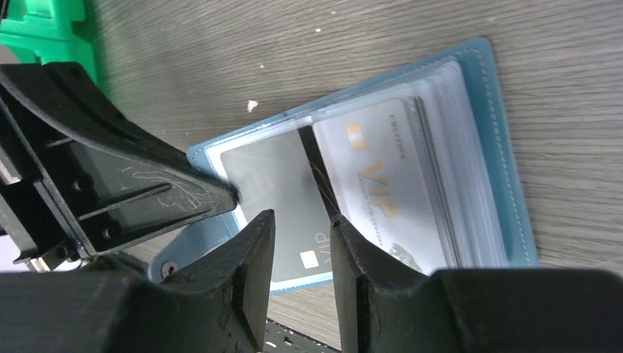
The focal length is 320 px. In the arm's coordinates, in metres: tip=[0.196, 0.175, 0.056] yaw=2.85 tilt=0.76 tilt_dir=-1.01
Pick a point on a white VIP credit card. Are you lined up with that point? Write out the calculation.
White VIP credit card: pixel (364, 137)
Where the gripper would land if lowered straight down: (319, 206)
Error right in the picture ≈ 0.021 m
Error up in the picture ≈ 0.039 m
Picture right, in the arm's axes = (cos(yaw), sin(yaw)) = (cos(2.85), sin(2.85)) = (-0.958, 0.287)
Picture up, in the arm's axes = (-sin(yaw), cos(yaw)) = (-0.287, -0.958)
Move = error right × picture right + error up × picture up = 0.021 × (-0.958, 0.287) + 0.039 × (-0.287, -0.958) = (-0.031, -0.031) m
Target = tip + move = (0.196, 0.175) + (-0.031, -0.031) = (0.165, 0.144) m
Distance to move = √((-0.031)² + (-0.031)²) = 0.044 m
Lined up (within 0.02 m)? 0.044 ≥ 0.02, so no
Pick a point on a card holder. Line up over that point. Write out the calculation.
Card holder: pixel (466, 59)
Where the gripper would land if lowered straight down: (319, 206)
Error right in the picture ≈ 0.051 m
Error up in the picture ≈ 0.071 m
Picture right, in the arm's axes = (cos(yaw), sin(yaw)) = (cos(2.85), sin(2.85)) = (-0.958, 0.287)
Picture up, in the arm's axes = (-sin(yaw), cos(yaw)) = (-0.287, -0.958)
Move = error right × picture right + error up × picture up = 0.051 × (-0.958, 0.287) + 0.071 × (-0.287, -0.958) = (-0.069, -0.053) m
Target = tip + move = (0.196, 0.175) + (-0.069, -0.053) = (0.127, 0.122) m
Distance to move = √((-0.069)² + (-0.053)²) = 0.087 m
Already lined up (within 0.02 m)? 0.087 ≥ 0.02, so no
